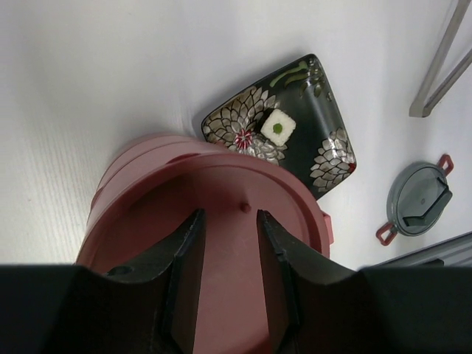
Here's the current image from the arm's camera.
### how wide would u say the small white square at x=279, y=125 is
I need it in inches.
1.6 inches

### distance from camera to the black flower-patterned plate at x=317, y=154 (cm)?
43.2 centimeters

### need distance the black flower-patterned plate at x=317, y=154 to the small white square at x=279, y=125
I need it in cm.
9.3 centimeters

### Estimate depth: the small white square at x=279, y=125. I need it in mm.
375 millimeters

